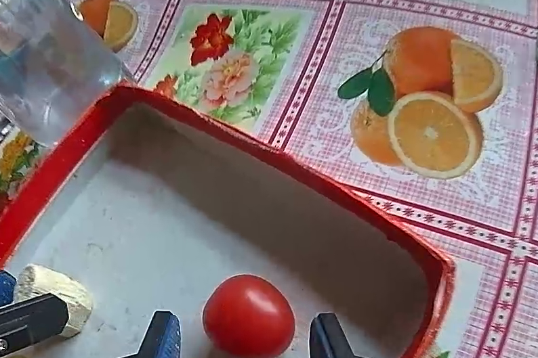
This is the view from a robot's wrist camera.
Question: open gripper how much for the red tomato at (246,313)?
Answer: Width-wise, the red tomato at (246,313) comes in at 0.033 m.

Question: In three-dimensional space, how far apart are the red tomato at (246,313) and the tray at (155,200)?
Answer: The red tomato at (246,313) and the tray at (155,200) are 0.094 m apart.

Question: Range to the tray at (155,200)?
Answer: The camera is separated from the tray at (155,200) by 0.214 m.

